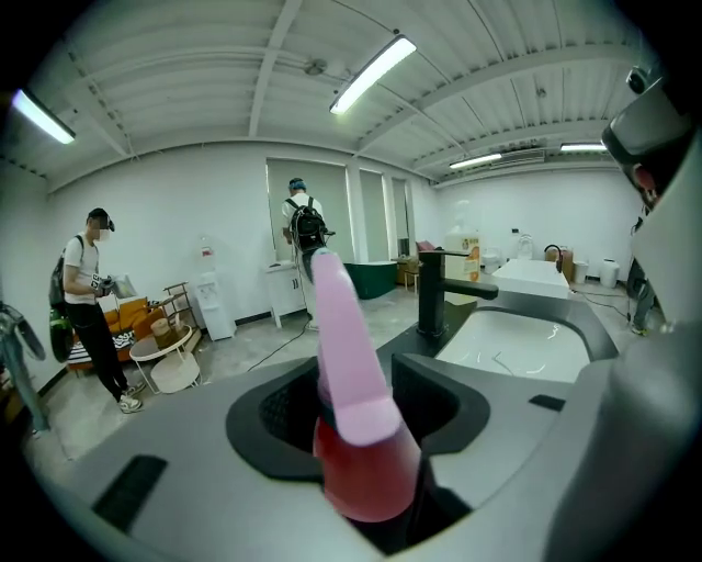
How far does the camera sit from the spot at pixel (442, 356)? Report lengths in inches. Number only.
10.1
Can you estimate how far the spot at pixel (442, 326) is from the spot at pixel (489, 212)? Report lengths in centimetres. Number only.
489.4
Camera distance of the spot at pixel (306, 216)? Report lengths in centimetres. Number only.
155.7
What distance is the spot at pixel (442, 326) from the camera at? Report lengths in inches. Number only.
13.5
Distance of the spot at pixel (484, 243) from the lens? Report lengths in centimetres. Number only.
372.1
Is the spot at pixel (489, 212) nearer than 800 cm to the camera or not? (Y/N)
Y
